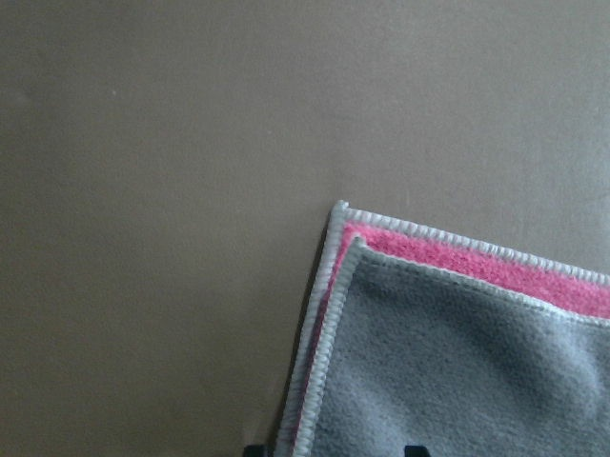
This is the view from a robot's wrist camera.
<question>In this picture, how far from the camera is pixel [353, 62]? (Unit: cm) No need to be exact.</question>
<answer>19cm</answer>
<question>More than 14cm between the camera and pixel [558, 425]?</question>
<answer>yep</answer>
<question>Depth reading at pixel [285, 189]? (Unit: cm) No need to be exact.</question>
<answer>18cm</answer>
<question>Let me know whether pixel [268, 289] is farther from the camera than 6.9cm.</question>
<answer>yep</answer>
<question>what is distance of pixel [113, 257] to the camera
(Unit: cm) No need to be exact.</question>
<answer>16cm</answer>
<question>How far do you reckon pixel [213, 268] is from pixel [558, 425]? (Unit: cm) No need to be exact.</question>
<answer>16cm</answer>
